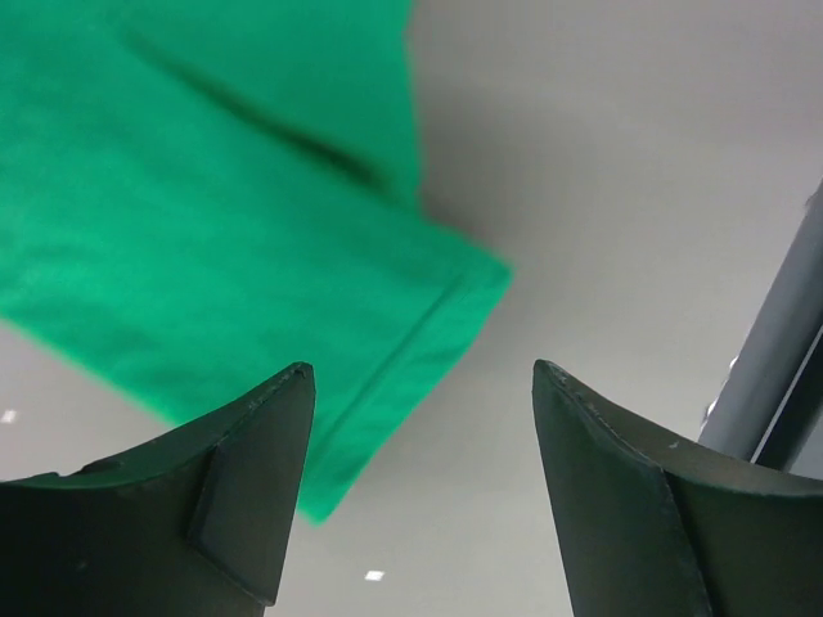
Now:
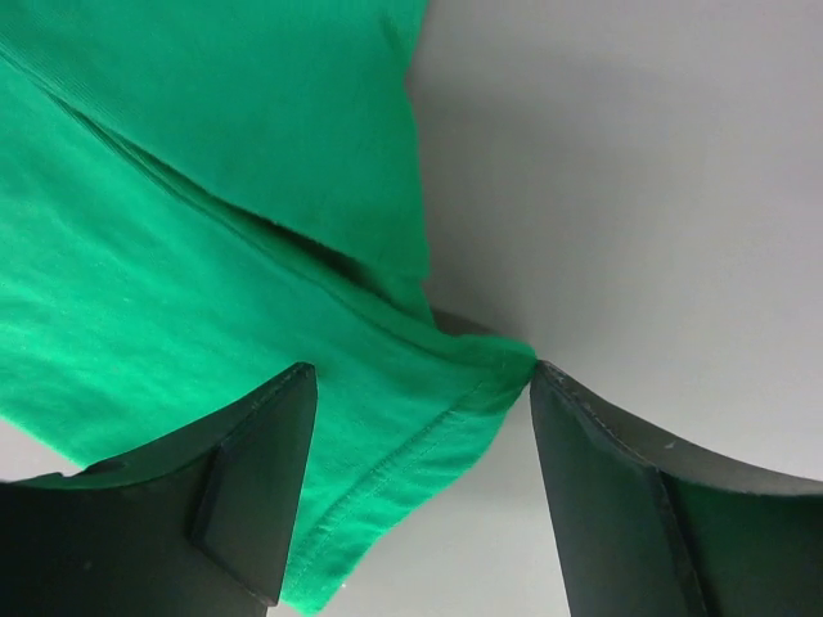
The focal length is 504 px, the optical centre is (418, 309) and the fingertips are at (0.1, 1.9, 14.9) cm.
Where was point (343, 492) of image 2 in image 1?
[348, 406]
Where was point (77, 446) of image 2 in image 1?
[119, 373]
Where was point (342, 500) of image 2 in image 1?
[347, 415]
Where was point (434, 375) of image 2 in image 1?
[424, 267]
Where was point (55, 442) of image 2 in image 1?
[100, 369]
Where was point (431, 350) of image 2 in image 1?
[422, 241]
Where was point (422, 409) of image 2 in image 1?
[415, 306]
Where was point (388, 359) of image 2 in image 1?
[387, 256]
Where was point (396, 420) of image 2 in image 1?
[394, 321]
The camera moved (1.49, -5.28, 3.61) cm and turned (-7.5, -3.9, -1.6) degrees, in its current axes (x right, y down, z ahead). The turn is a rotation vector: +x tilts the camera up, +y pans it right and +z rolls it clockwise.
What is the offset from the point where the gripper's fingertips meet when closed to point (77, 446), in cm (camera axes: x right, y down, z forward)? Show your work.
In image 1: (119, 373)
Lens distortion: small
Corrected for the turn = (119, 373) rotated by (7.5, 3.9, 1.6) degrees = (165, 298)
Shift in y = 298 - 446 = -148 px
Pixels from centre = 298 - 309 = -11 px
Depth = (focal length · move down - pixels from centre · move ahead) / shift = (504 · (-5.28) - (-11) · 3.61) / (-148) = (-2661.12 - (-39.71)) / (-148) = -2621.41 / (-148) = 17.7 cm
Right of the camera ≈ -12.1 cm
Down from the camera ≈ 4.9 cm
From the fingertips = (right, down, depth) - fingertips = (-12.1, 4.9, 17.7) - (0.1, 1.9, 14.9) = (-12.2, 3.0, 2.8) cm
Between the fingers? no
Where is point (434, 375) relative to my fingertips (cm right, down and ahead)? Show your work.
In image 1: (424, 267)
Lens distortion: small
Corrected for the turn = (424, 267) rotated by (7.5, 3.9, 1.6) degrees = (461, 200)
Shift in y = 200 - 375 = -175 px
Pixels from centre = 200 - 309 = -109 px
Depth = (focal length · move down - pixels from centre · move ahead) / shift = (504 · (-5.28) - (-109) · 3.61) / (-175) = (-2661.12 - (-393.49)) / (-175) = -2267.63 / (-175) = 13.0 cm
Right of the camera = (x - centre x) · depth / focal length = (434 - 418) · 13.0 / 504 = 0.4 cm
Down from the camera = (y - centre y) · depth / focal length = (375 - 309) · 13.0 / 504 = 1.7 cm
From the fingertips = (right, down, depth) - fingertips = (0.4, 1.7, 13.0) - (0.1, 1.9, 14.9) = (0.3, -0.2, -1.9) cm
Between the fingers? maybe
